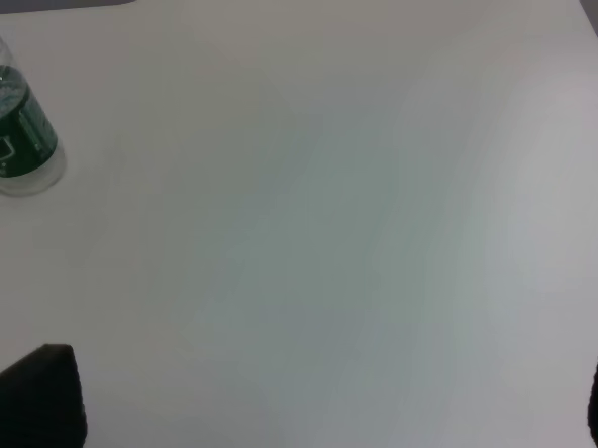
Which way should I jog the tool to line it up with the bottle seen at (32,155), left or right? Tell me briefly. Pretty sure it's left.
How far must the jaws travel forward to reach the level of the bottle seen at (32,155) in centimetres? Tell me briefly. Something like 26.0 cm.
